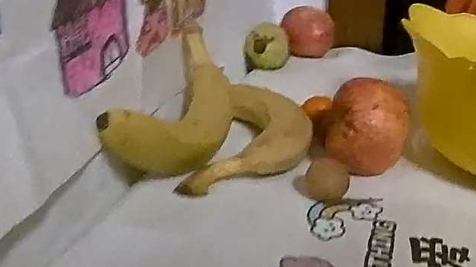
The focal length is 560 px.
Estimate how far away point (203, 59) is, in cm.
42.5
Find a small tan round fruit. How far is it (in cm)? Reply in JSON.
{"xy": [326, 182], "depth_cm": 34.5}
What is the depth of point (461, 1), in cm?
87.9
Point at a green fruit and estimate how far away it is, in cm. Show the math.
Location: (267, 46)
Edge pixels: (267, 22), (267, 69)
Span in pixels = 69 - 22 = 47 px
True span: about 5.3 cm
Depth = focal length * true span / span in pixels = 560 * 5.3 / 47 = 63.1 cm
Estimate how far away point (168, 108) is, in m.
0.411
